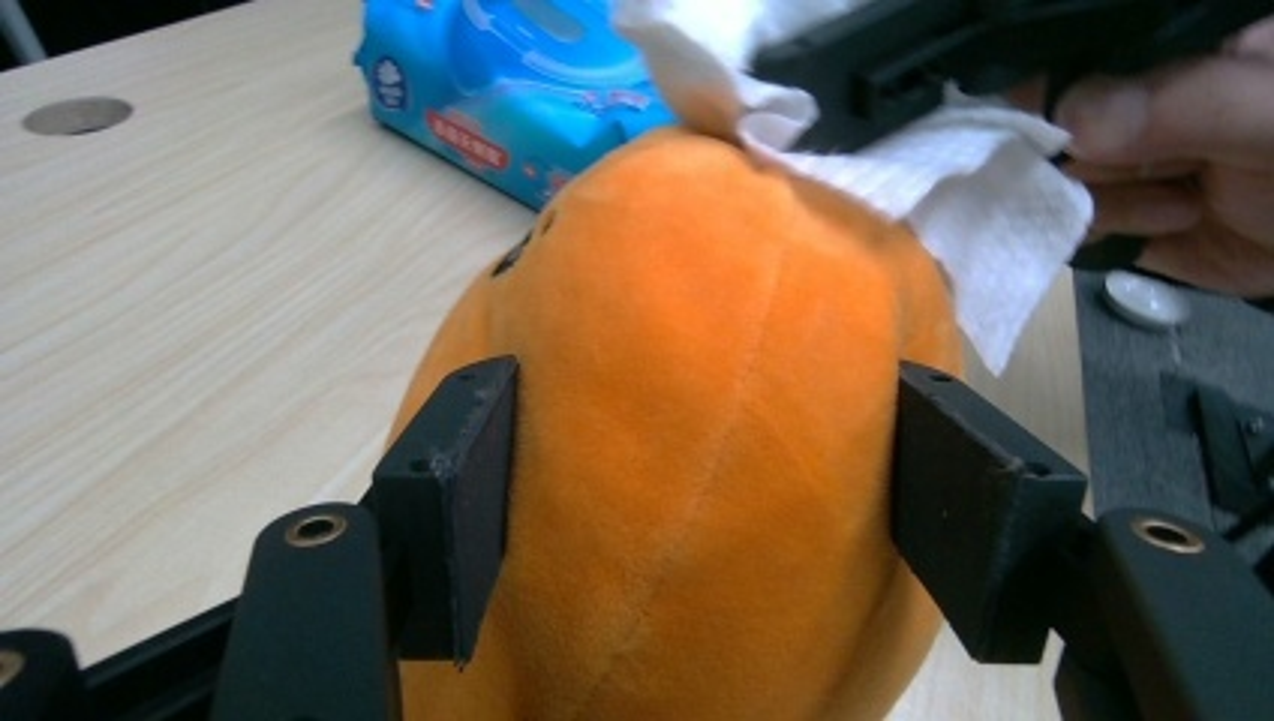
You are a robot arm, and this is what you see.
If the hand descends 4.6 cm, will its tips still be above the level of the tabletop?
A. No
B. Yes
B
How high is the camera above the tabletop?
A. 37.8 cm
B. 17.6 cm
B
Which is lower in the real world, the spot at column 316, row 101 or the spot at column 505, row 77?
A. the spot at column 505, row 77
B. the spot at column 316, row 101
B
